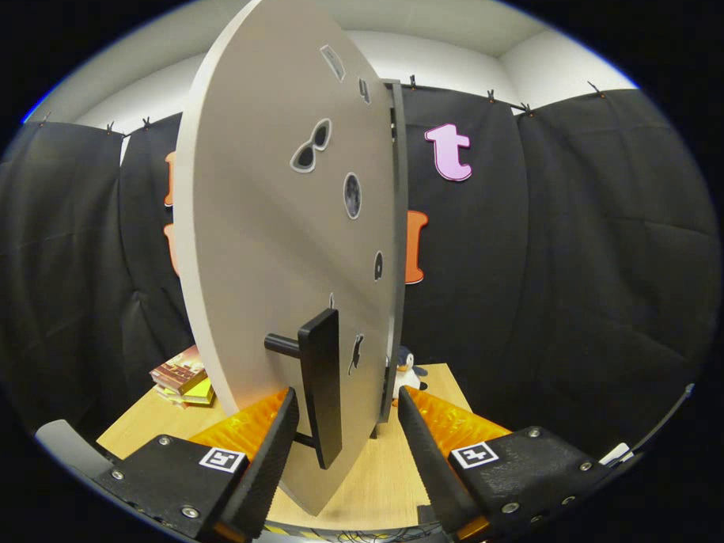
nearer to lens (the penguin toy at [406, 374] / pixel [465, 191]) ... penguin toy at [406, 374]
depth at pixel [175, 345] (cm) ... 88.6
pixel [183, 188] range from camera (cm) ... 7.8
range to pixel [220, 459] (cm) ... 5.4
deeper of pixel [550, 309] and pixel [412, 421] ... pixel [550, 309]
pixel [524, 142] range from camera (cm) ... 76.7
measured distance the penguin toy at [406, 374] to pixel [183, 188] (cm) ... 73.6
